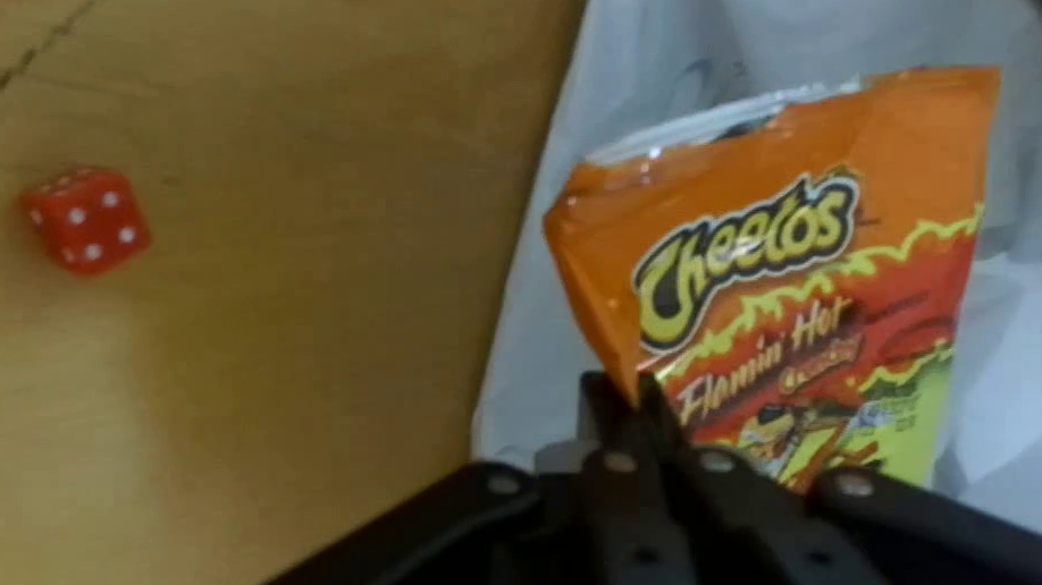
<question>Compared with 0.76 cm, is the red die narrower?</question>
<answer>No.</answer>
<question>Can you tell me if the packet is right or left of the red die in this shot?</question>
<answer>Right.</answer>
